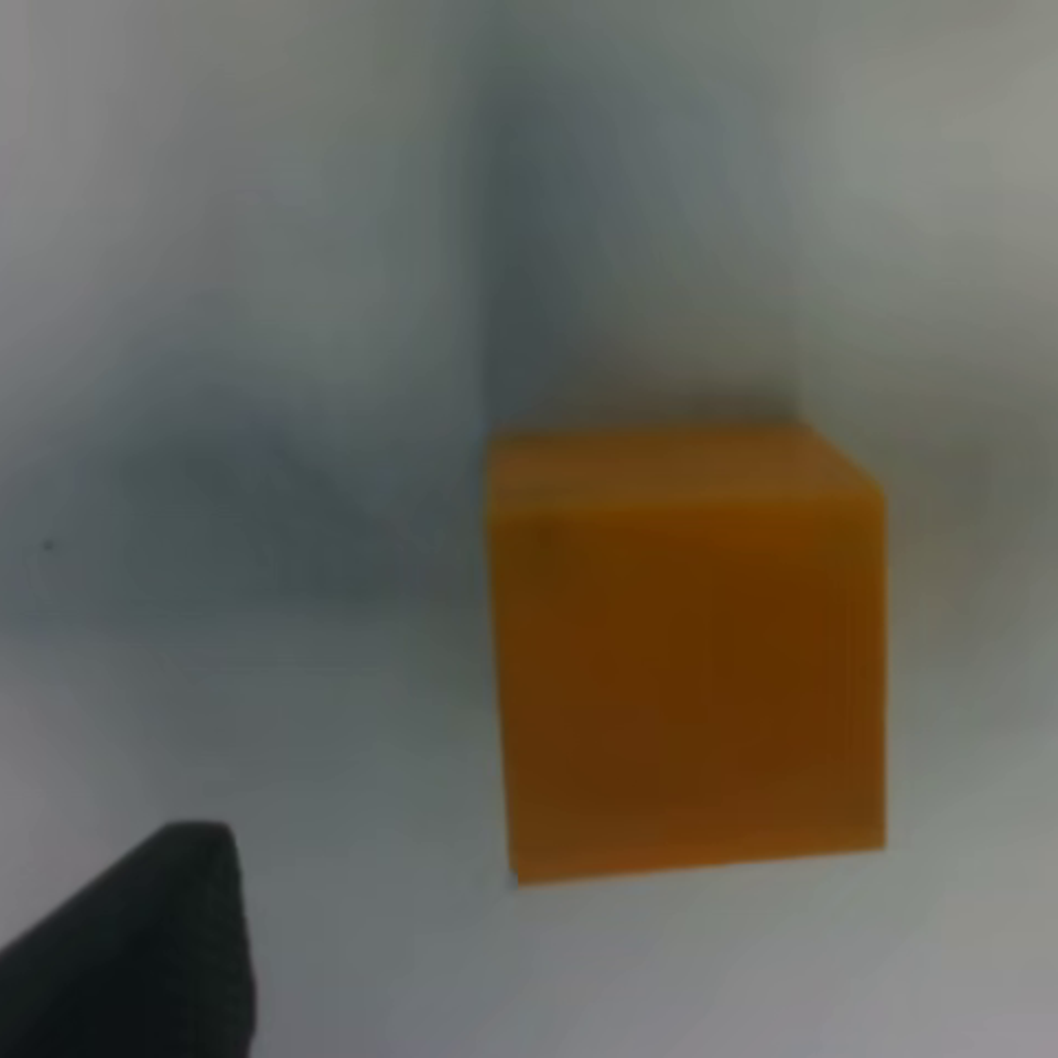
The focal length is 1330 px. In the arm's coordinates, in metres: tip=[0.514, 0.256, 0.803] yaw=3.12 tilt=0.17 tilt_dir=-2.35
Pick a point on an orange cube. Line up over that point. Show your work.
Orange cube: pixel (691, 574)
Going straight down, the gripper lands at: (682, 773)
Error right in the picture: about 0.002 m
Error up in the picture: about 0.022 m
Picture right, in the arm's axes = (cos(yaw), sin(yaw)) = (cos(3.12), sin(3.12)) = (-1.000, 0.022)
Picture up, in the arm's axes = (-sin(yaw), cos(yaw)) = (-0.022, -1.000)
Move = error right * picture right + error up * picture up = 0.002 * (-1.000, 0.022) + 0.022 * (-0.022, -1.000) = (-0.002, -0.022) m
Goal = tip + move = (0.514, 0.256) + (-0.002, -0.022) = (0.512, 0.234) m
Length of the move = sqrt((-0.002)^2 + (-0.022)^2) = 0.022 m
Lined up to begin with (within 0.02 m)? 0.022 >= 0.02, so no
